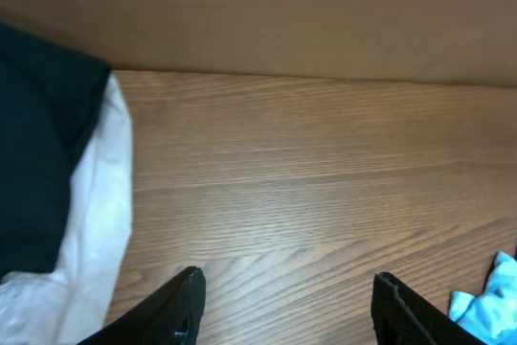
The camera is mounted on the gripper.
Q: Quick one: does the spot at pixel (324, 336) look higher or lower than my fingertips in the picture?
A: Lower.
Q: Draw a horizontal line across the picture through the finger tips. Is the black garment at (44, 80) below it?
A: No.
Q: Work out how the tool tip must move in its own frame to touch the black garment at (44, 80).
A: Left: 18.4 centimetres, up: 3.3 centimetres and forward: 16.6 centimetres.
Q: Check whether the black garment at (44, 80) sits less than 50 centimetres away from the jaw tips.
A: Yes.
